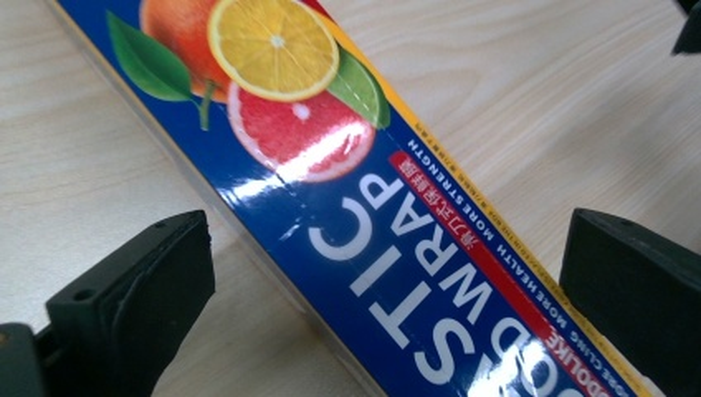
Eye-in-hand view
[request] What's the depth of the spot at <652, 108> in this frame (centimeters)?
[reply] Around 20.7 centimetres
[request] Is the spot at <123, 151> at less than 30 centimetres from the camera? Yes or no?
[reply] Yes
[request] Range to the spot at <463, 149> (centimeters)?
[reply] Around 16.0 centimetres
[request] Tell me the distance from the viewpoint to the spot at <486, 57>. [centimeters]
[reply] Around 17.8 centimetres
